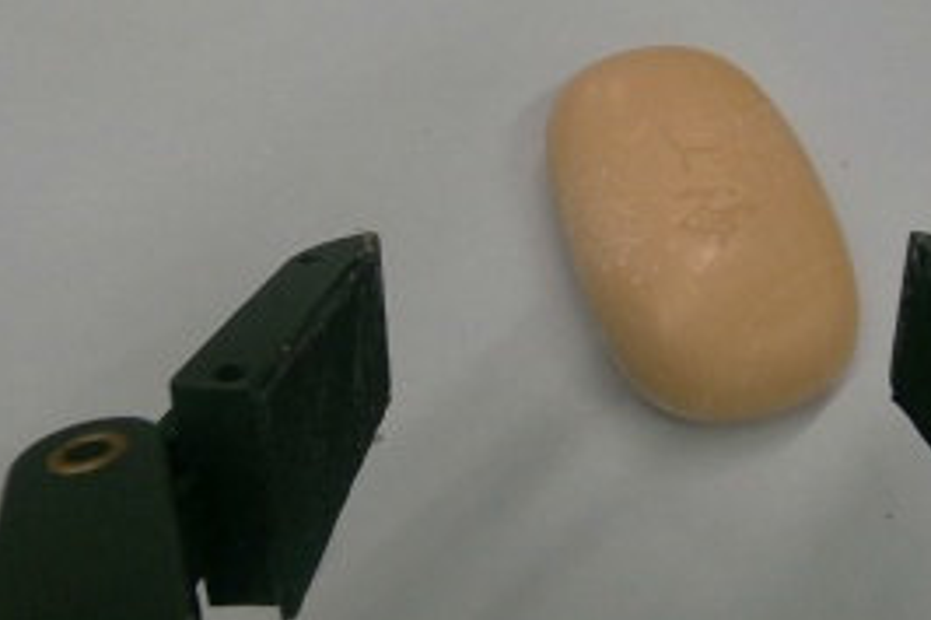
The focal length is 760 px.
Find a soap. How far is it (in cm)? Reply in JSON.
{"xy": [698, 229], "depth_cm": 15.4}
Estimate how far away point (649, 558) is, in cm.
14.8
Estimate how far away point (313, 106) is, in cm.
19.8
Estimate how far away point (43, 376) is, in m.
0.16
